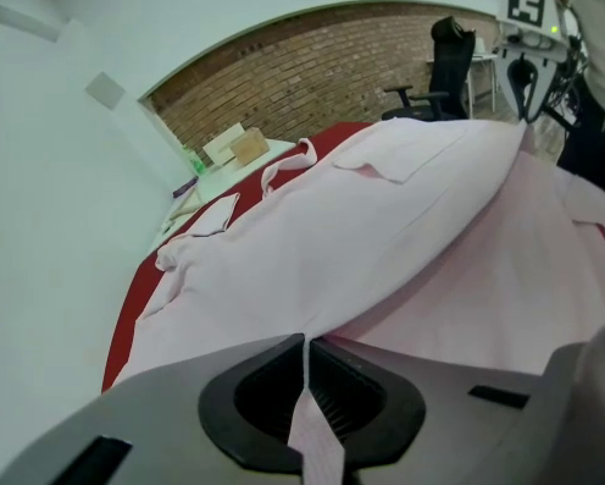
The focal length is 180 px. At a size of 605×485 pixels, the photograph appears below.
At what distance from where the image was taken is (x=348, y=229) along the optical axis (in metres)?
0.166

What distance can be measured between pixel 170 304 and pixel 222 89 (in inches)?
56.98

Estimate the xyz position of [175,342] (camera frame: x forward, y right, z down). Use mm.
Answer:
(167, -143, 112)

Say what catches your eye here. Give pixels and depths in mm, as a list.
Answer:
- shirt (395, 231): 146 mm

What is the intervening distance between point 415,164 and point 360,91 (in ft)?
5.606

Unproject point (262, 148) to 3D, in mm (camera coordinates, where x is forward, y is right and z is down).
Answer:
(585, -135, -322)

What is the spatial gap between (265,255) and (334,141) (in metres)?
0.335

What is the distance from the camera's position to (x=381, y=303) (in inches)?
4.87

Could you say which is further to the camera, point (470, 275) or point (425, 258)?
point (425, 258)

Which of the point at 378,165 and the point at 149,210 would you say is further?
the point at 149,210

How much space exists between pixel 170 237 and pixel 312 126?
1.384 m

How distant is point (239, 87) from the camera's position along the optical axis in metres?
1.047

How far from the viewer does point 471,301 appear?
0.293ft

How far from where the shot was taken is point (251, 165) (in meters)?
0.561

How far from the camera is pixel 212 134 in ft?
3.795

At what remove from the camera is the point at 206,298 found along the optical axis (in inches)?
7.80

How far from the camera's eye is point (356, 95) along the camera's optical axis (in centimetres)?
133.3
